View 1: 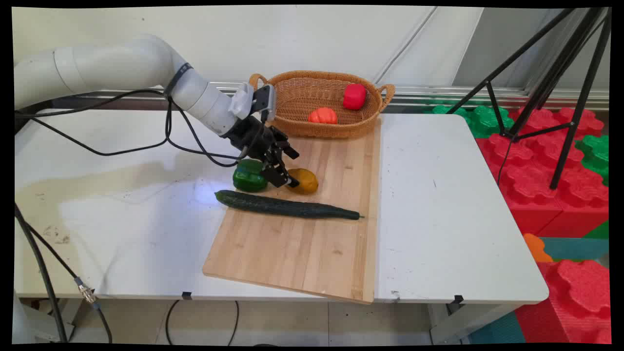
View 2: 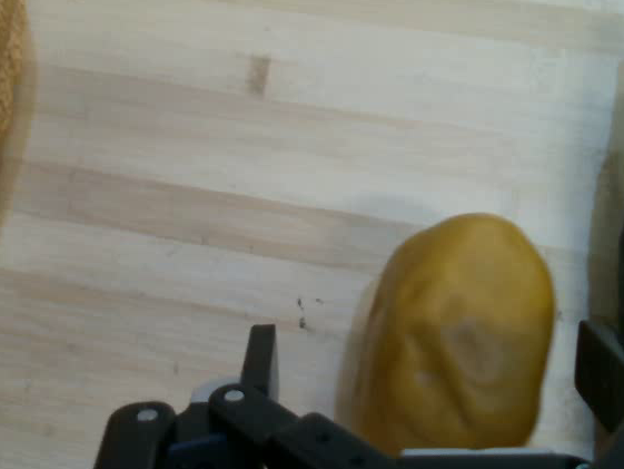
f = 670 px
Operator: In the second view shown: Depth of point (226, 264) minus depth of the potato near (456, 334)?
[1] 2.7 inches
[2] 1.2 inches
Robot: [1]
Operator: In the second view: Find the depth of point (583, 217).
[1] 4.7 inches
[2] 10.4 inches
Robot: [2]
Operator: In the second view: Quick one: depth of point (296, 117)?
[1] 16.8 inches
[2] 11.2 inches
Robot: [2]
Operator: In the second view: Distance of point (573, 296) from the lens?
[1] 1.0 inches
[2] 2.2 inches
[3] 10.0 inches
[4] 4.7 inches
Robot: [3]
